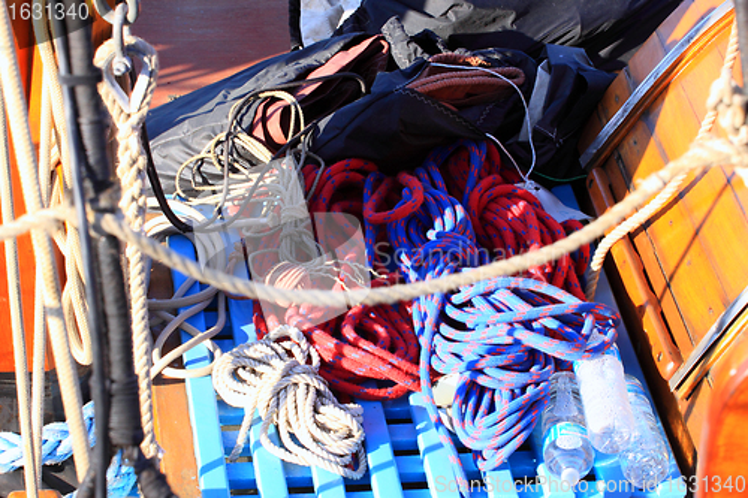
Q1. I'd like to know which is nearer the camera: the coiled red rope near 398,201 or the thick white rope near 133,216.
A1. thick white rope

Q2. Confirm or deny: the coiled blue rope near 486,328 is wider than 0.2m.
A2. Yep.

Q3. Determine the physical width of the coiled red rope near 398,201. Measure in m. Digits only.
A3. 0.46

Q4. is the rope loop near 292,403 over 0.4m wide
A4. Nope.

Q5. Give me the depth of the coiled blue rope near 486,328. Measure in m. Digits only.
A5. 1.36

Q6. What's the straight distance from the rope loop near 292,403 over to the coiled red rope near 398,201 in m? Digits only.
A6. 0.46

